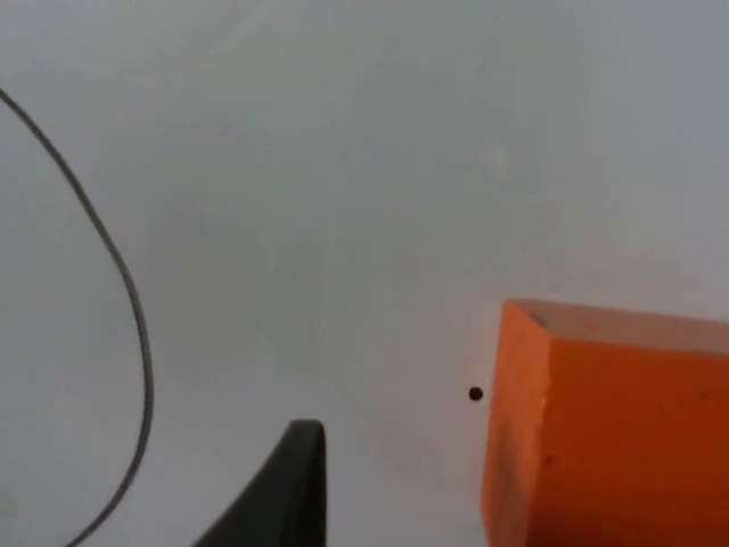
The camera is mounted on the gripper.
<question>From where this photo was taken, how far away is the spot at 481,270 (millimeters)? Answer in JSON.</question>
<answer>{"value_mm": 159}</answer>
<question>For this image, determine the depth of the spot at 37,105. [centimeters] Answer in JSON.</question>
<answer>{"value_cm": 16.5}</answer>
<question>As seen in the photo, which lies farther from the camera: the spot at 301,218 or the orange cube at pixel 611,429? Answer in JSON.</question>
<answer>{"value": "spot at 301,218"}</answer>
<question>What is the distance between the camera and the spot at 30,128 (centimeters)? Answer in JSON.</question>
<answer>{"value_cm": 16.5}</answer>
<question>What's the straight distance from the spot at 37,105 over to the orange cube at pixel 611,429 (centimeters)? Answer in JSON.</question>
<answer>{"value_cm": 14.4}</answer>
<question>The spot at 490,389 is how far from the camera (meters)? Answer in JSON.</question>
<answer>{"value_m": 0.160}</answer>
